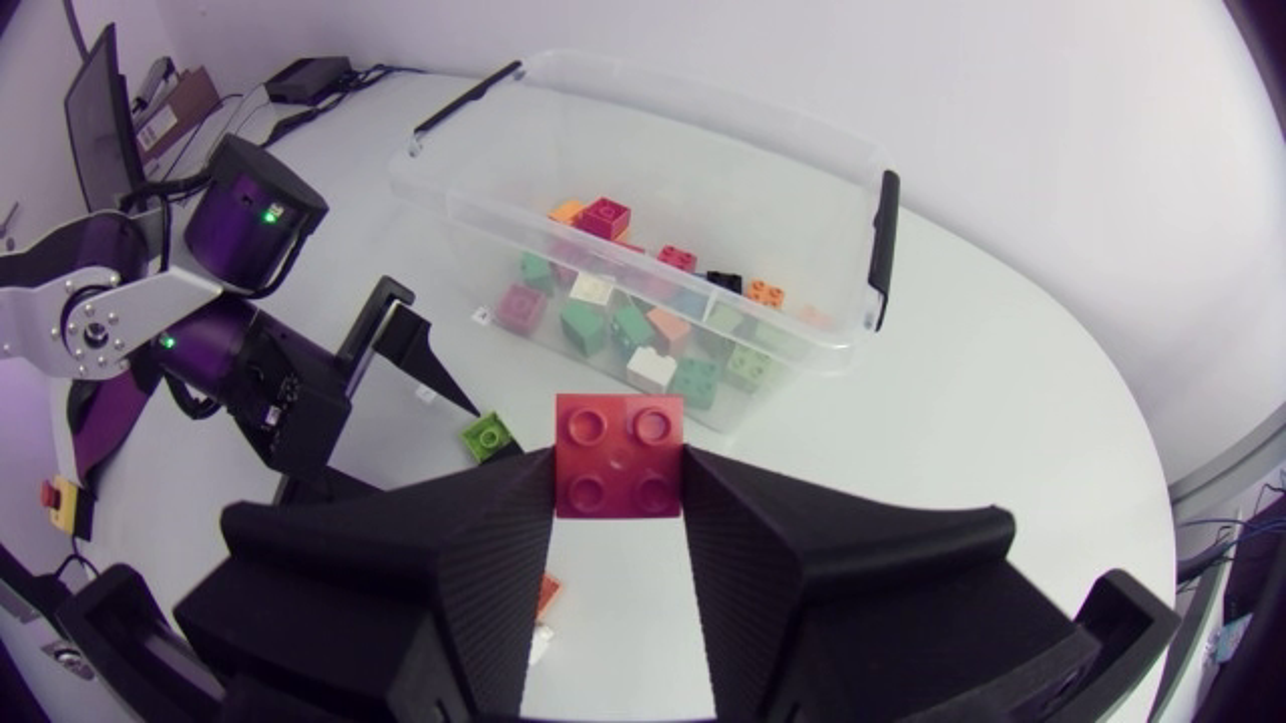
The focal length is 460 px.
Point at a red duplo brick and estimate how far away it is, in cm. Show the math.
Position in the image: (619, 452)
Endpoints: (618, 394), (618, 519)
Apparent size = 519 - 394 = 125 px
Actual size ≈ 3.1 cm
Distance = focal length · actual size / apparent size = 460 · 3.1 / 125 = 11.4 cm
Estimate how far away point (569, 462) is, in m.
0.106
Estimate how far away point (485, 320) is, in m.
0.389
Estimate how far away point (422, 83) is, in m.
0.651
